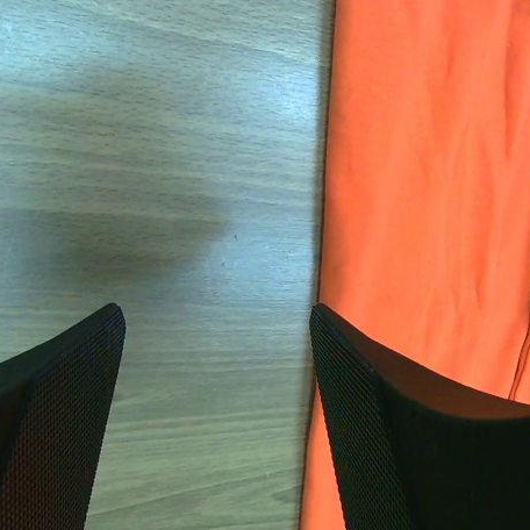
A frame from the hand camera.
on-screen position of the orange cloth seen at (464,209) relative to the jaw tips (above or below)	above
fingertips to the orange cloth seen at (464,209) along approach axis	3.0 in
